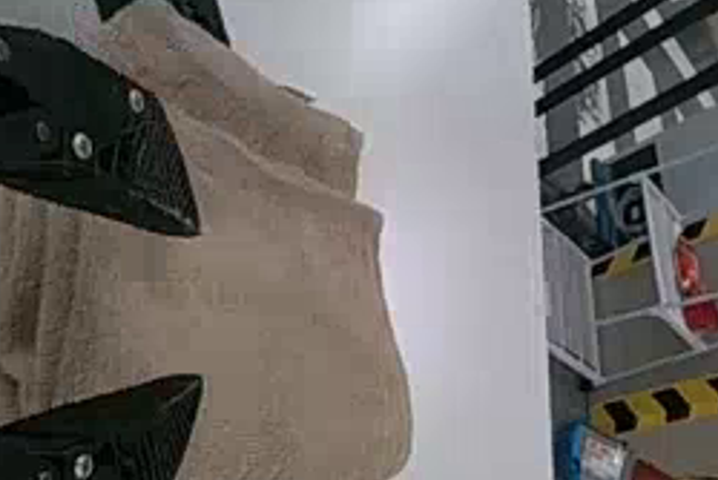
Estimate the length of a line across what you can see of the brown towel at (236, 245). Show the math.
True span: about 17.7 cm
Opposite edges: (1, 245), (377, 245)
Span in pixels = 377 - 1 = 376 px
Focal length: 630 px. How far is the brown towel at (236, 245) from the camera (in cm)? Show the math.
Depth = focal length * true span / span in pixels = 630 * 17.7 / 376 = 29.7 cm
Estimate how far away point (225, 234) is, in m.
0.277
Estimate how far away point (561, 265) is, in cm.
232.0
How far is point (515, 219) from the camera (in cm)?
57.1
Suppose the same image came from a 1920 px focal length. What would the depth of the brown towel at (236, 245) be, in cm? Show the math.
Depth = focal length * true span / span in pixels = 1920 * 17.7 / 376 = 90.4 cm
